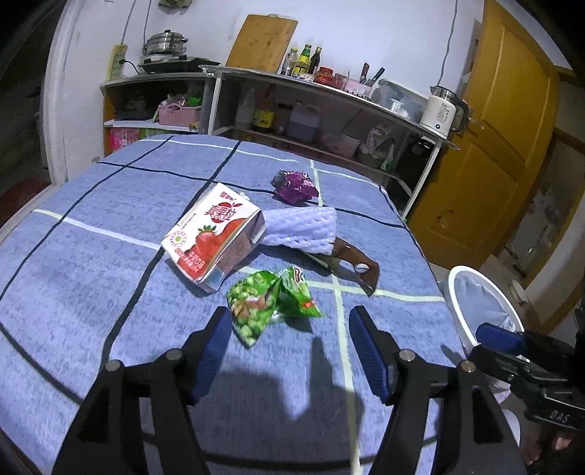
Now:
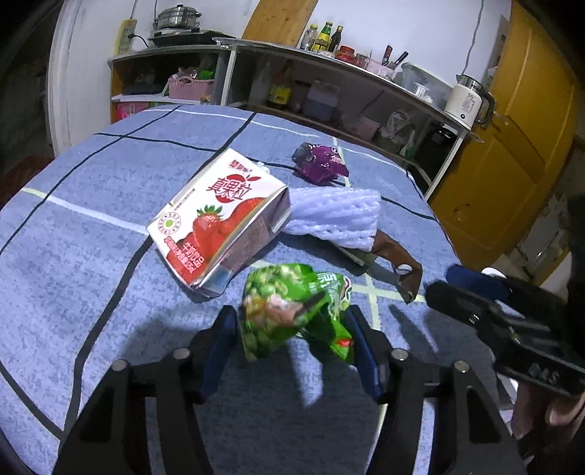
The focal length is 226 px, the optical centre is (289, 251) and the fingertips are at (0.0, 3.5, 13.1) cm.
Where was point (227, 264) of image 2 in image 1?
[221, 266]
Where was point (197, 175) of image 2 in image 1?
[196, 203]
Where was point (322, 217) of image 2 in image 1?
[290, 231]
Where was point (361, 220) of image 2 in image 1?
[320, 231]
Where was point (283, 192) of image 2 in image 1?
[258, 214]
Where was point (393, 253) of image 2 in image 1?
[351, 255]
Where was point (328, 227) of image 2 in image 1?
[296, 238]
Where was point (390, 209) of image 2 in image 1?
[359, 222]
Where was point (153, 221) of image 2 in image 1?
[165, 237]
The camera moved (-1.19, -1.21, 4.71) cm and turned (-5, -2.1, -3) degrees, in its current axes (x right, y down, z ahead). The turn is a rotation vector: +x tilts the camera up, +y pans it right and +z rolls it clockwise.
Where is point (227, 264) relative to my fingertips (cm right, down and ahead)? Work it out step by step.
Same point in image 1: (221, 266)
Lens distortion: small
Without the rotation = (221, 266) rotated by (5, 2.1, 3) degrees = (230, 243)
Parallax in y = 243 - 264 = -21 px
Pixels from centre = 243 - 251 = -8 px
Depth = (focal length · move down - pixels from centre · move ahead) / parallax = (226 · (-1.21) - (-8) · 4.71) / (-21) = (-273.46 - (-37.68)) / (-21) = -235.78 / (-21) = 11.2 cm
Right of the camera = (x - centre x) · depth / focal length = (227 - 289) · 11.2 / 226 = -3.1 cm
Down from the camera = (y - centre y) · depth / focal length = (264 - 251) · 11.2 / 226 = 0.6 cm
From the fingertips = (right, down, depth) - fingertips = (-3.1, 0.6, 11.2) - (0.0, 3.5, 13.1) = (-3.1, -2.9, -1.9) cm
Between the fingers? no
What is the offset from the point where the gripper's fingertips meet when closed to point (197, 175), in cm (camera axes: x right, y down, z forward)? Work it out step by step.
Same point in image 1: (196, 203)
Lens distortion: too large to triangulate
Depth ≈ 12.1 cm
Right of the camera ≈ -5.4 cm
Down from the camera ≈ -4.5 cm
From the fingertips = (right, down, depth) - fingertips = (-5.4, -4.5, 12.1) - (0.0, 3.5, 13.1) = (-5.4, -8.0, -1.0) cm
Between the fingers? no
